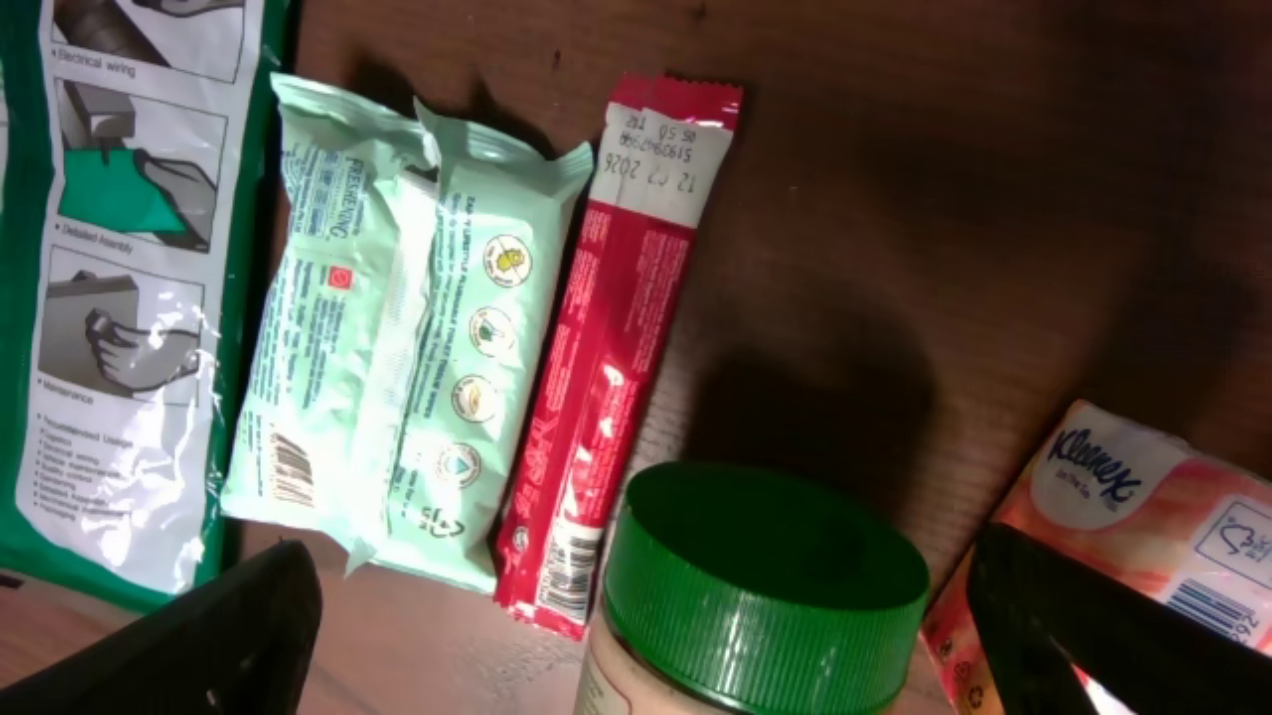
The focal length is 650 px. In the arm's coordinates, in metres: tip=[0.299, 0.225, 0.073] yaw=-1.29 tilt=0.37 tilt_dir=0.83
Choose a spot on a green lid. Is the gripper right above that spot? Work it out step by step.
Green lid: pixel (766, 584)
Where the gripper would land: (664, 511)
Gap right in the image ≈ 0.021 m
Gap up in the image ≈ -0.007 m
Image right, in the arm's axes = (cos(yaw), sin(yaw)) = (cos(-1.29), sin(-1.29)) = (0.277, -0.961)
Image up, in the arm's axes = (-sin(yaw), cos(yaw)) = (0.961, 0.277)
Move = gap right × image right + gap up × image up = 0.021 × (0.277, -0.961) + (-0.007) × (0.961, 0.277) = (-0.001, -0.022) m
Goal = tip + move = (0.299, 0.225) + (-0.001, -0.022) = (0.298, 0.203) m
Length of the move = √((-0.001)² + (-0.022)²) = 0.022 m
Lined up (within 0.02 m)? 0.022 ≥ 0.02, so no
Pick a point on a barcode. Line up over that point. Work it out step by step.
Barcode: pixel (293, 473)
Where the gripper would land: (664, 511)
Gap right in the image ≈ -0.106 m
Gap up in the image ≈ -0.007 m, ignoring height (the point only appears above the landing spot because of the viewpoint)
Image right, in the arm's axes = (cos(yaw), sin(yaw)) = (cos(-1.29), sin(-1.29)) = (0.277, -0.961)
Image up, in the arm's axes = (-sin(yaw), cos(yaw)) = (0.961, 0.277)
Move = gap right × image right + gap up × image up = -0.106 × (0.277, -0.961) + (-0.007) × (0.961, 0.277) = (-0.036, 0.100) m
Goal = tip + move = (0.299, 0.225) + (-0.036, 0.100) = (0.263, 0.325) m
Length of the move = √((-0.036)² + 0.100²) = 0.106 m
Lined up before the move (within 0.02 m)? 0.106 ≥ 0.02, so no
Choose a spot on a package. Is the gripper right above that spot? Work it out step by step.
Package: pixel (668, 116)
Where the gripper would land: (664, 511)
Gap right in the image ≈ -0.005 m
Gap up in the image ≈ 0.086 m
Image right, in the arm's axes = (cos(yaw), sin(yaw)) = (cos(-1.29), sin(-1.29)) = (0.277, -0.961)
Image up, in the arm's axes = (-sin(yaw), cos(yaw)) = (0.961, 0.277)
Move = gap right × image right + gap up × image up = -0.005 × (0.277, -0.961) + 0.086 × (0.961, 0.277) = (0.081, 0.029) m
Goal = tip + move = (0.299, 0.225) + (0.081, 0.029) = (0.380, 0.254) m
Length of the move = √(0.081² + 0.029²) = 0.086 m
Lined up (within 0.02 m)? 0.086 ≥ 0.02, so no
